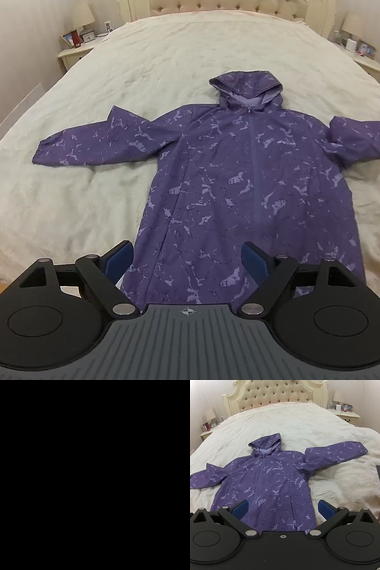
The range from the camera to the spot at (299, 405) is 136 centimetres.
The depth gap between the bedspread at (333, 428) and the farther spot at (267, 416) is 41 centimetres.
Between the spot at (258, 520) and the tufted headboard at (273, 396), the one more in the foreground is the spot at (258, 520).
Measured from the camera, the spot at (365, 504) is 31 centimetres away.
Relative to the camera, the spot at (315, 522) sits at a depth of 34 centimetres.
